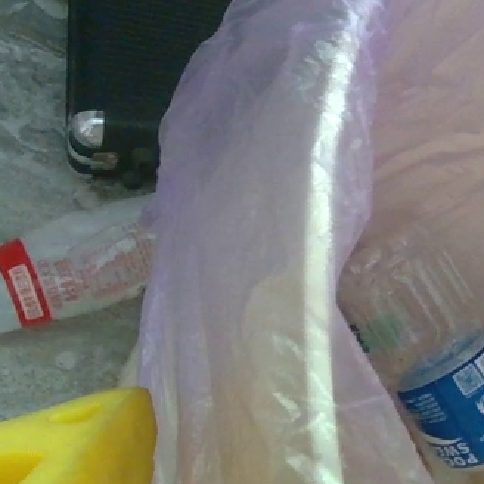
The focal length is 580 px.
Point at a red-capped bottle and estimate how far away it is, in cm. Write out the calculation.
Location: (5, 288)
Endpoints: (1, 246), (23, 326)
Apparent size = √((23 − 1)² + (326 − 246)²) = 83 px
True size ≈ 4.2 cm
Distance from the camera = focal length × true size ÷ apparent size = 580 × 4.2 ÷ 83 = 29.3 cm
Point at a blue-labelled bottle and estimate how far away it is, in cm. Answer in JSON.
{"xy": [462, 399], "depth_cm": 28.1}
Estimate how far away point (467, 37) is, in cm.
19.9
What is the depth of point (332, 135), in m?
0.078
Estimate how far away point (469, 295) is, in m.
0.318
